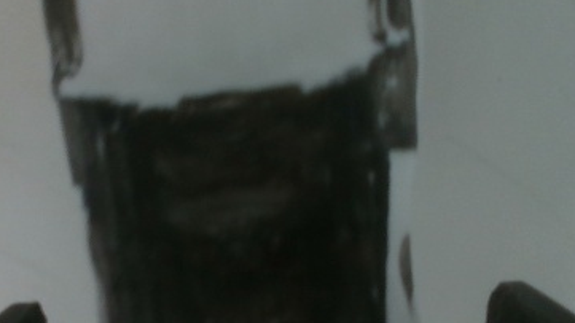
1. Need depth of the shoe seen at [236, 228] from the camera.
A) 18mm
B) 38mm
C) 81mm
C
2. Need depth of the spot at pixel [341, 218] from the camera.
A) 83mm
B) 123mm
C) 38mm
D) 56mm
A
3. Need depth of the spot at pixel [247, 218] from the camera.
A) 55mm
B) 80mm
B
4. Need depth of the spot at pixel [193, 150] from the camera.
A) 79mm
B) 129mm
A
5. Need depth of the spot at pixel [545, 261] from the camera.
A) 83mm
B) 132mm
B
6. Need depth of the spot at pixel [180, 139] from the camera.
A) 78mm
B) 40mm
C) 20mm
A
